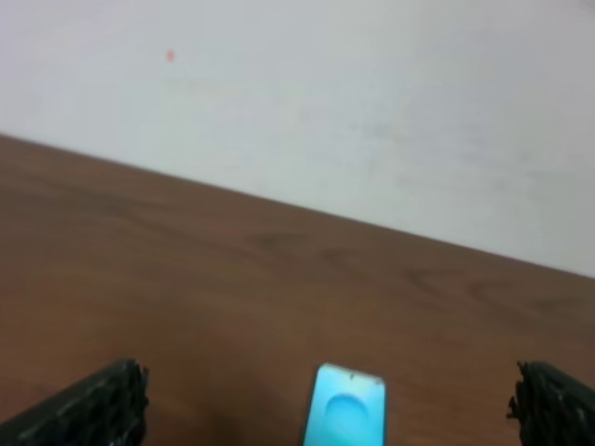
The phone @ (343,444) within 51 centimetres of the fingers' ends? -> Yes.
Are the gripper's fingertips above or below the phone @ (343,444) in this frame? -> Above.
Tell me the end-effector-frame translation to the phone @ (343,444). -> Right: 1.1 centimetres, then down: 23.4 centimetres, then forward: 16.4 centimetres.
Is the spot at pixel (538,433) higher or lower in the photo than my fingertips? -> Lower.
